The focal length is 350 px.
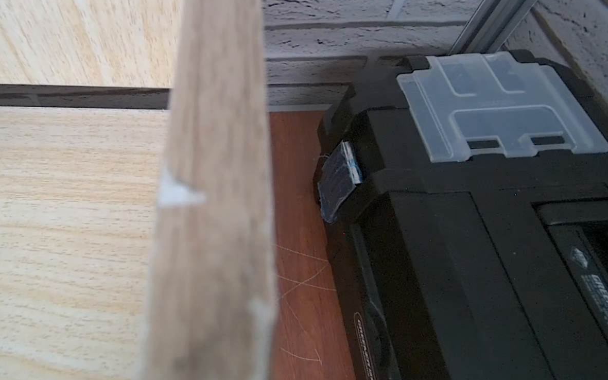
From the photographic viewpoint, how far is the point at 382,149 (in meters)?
0.29

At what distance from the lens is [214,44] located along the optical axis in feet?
0.19

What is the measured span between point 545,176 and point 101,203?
11.42 inches

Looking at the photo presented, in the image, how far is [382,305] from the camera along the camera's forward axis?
0.946 ft

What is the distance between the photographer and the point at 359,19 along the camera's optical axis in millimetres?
439

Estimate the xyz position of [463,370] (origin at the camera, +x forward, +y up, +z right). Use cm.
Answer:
(22.5, -9.4, 8.5)

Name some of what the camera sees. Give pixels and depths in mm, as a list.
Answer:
- black plastic toolbox [511, 280]: 247 mm

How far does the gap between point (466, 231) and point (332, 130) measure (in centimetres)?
13.9

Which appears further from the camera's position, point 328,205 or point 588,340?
point 328,205

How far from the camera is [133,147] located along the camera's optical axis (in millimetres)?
149

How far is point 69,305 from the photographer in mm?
116

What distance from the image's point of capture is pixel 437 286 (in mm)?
244

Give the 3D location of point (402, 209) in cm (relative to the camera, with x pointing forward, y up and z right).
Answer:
(26.7, -1.3, 6.4)

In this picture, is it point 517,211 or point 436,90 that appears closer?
point 517,211

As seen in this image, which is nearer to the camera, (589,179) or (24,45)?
(24,45)

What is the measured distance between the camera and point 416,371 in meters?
0.25

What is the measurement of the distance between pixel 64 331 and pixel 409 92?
11.23 inches

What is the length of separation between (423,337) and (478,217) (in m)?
0.08
